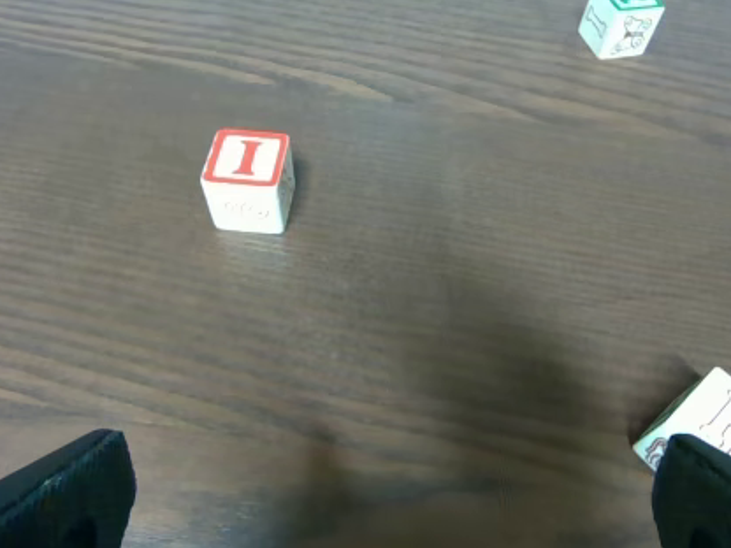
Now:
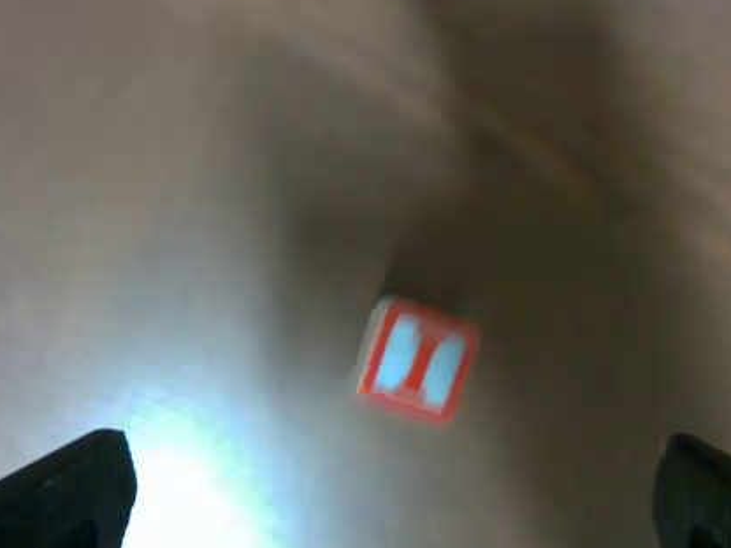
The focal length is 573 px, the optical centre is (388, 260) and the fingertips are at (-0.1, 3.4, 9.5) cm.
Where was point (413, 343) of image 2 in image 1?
[241, 148]
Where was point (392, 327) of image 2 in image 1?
[222, 142]
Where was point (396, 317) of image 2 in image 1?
[224, 137]
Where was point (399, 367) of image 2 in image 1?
[232, 163]
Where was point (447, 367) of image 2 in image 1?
[268, 155]
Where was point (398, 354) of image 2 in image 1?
[229, 155]
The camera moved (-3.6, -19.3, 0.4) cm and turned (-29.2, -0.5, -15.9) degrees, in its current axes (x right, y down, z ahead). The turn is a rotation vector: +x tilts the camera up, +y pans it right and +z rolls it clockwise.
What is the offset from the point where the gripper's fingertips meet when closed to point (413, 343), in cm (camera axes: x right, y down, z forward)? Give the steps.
Same point in image 1: (241, 148)
Lens distortion: small
Corrected for the turn = (241, 148) rotated by (29.2, 0.5, 15.9) degrees = (299, -274)
Shift in y = -274 - 343 = -617 px
Pixels from centre = -274 - 260 = -534 px
Depth = (focal length * move down - pixels from centre * move ahead) / shift = (573 * (-19.3) - (-534) * 0.4) / (-617) = (-11058.9 - (-213.6)) / (-617) = -10845.3 / (-617) = 17.6 cm
Right of the camera = (x - centre x) * depth / focal length = (413 - 388) * 17.6 / 573 = 0.8 cm
Down from the camera = (y - centre y) * depth / focal length = (343 - 260) * 17.6 / 573 = 2.5 cm
From the fingertips = (right, down, depth) - fingertips = (0.8, 2.5, 17.6) - (-0.1, 3.4, 9.5) = (0.9, -0.9, 8.1) cm
Between the fingers? no
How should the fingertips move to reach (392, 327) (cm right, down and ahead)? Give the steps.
Same point in image 1: (222, 142)
Lens distortion: small
Corrected for the turn = (222, 142) rotated by (29.2, 0.5, 15.9) degrees = (276, -292)
Shift in y = -292 - 327 = -619 px
Pixels from centre = -292 - 260 = -552 px
Depth = (focal length * move down - pixels from centre * move ahead) / shift = (573 * (-19.3) - (-552) * 0.4) / (-619) = (-11058.9 - (-220.8)) / (-619) = -10838.1 / (-619) = 17.5 cm
Right of the camera = (x - centre x) * depth / focal length = (392 - 388) * 17.5 / 573 = 0.1 cm
Down from the camera = (y - centre y) * depth / focal length = (327 - 260) * 17.5 / 573 = 2.0 cm
From the fingertips = (right, down, depth) - fingertips = (0.1, 2.0, 17.5) - (-0.1, 3.4, 9.5) = (0.2, -1.4, 8.0) cm
Between the fingers? no
